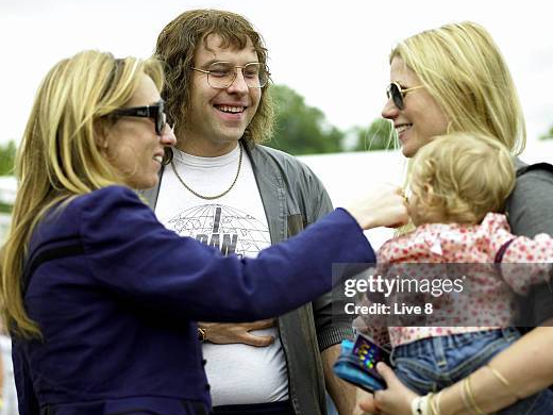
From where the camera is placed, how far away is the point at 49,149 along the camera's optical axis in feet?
7.28

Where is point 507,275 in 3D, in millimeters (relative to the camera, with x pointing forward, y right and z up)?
(2038, 524, -153)

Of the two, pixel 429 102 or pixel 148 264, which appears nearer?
pixel 148 264

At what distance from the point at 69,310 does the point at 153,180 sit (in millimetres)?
466

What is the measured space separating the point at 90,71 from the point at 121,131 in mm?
171

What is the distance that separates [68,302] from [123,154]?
1.43ft

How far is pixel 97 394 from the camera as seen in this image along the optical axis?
2084 millimetres

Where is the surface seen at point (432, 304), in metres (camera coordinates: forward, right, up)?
(2.14, 0.37, -0.23)

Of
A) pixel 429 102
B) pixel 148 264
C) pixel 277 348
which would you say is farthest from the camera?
pixel 277 348

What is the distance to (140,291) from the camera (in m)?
2.04

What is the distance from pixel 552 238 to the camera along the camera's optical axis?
2.02 metres

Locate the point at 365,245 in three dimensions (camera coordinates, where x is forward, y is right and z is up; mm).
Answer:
(2166, 214, -91)

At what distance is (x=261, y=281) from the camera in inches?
81.5

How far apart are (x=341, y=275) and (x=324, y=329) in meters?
1.19

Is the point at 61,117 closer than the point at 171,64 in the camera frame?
Yes

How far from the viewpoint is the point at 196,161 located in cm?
341

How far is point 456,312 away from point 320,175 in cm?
622

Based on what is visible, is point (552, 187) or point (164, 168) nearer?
point (552, 187)

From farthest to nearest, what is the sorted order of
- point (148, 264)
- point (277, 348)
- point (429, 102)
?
point (277, 348) > point (429, 102) > point (148, 264)

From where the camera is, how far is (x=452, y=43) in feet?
8.26

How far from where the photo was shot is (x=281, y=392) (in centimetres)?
308

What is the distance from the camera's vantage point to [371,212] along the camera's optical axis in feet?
7.32

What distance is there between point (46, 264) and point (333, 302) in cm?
112
